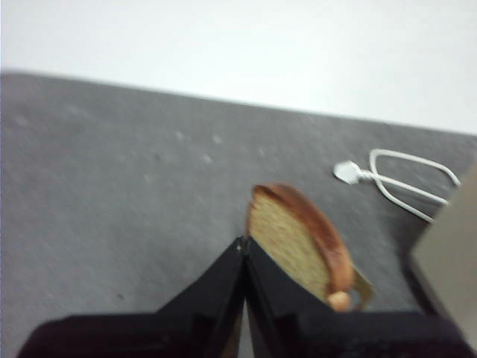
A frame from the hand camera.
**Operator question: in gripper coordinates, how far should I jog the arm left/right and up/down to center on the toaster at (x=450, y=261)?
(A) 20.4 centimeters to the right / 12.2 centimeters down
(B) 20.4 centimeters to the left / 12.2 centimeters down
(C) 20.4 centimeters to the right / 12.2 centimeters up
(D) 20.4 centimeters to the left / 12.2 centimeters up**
(A) 20.4 centimeters to the right / 12.2 centimeters down

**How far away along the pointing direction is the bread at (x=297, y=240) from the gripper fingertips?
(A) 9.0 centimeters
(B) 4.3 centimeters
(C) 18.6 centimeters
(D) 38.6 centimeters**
(A) 9.0 centimeters

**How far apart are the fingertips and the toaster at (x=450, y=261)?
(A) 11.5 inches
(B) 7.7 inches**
(A) 11.5 inches

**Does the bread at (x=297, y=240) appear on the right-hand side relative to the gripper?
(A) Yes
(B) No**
(A) Yes

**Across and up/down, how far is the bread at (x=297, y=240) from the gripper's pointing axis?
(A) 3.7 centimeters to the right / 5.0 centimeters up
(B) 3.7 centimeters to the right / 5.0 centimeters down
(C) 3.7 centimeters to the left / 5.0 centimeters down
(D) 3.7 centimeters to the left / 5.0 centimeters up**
(B) 3.7 centimeters to the right / 5.0 centimeters down

